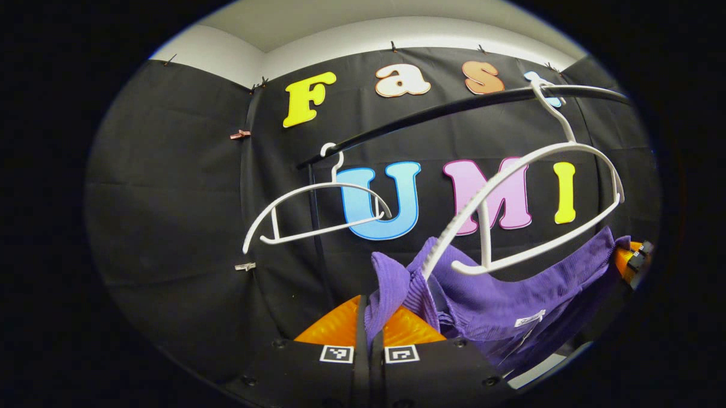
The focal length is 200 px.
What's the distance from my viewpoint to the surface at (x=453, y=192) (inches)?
The z-distance from the camera to the surface at (x=453, y=192) is 24.8 in.
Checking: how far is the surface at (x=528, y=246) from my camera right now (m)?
The range from the camera to the surface at (x=528, y=246) is 0.520 m.
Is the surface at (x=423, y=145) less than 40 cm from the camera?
No.
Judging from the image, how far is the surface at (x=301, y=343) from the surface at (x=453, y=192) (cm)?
Between the surface at (x=301, y=343) and the surface at (x=453, y=192), the distance is 67.6 cm.
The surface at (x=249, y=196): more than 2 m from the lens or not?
No.
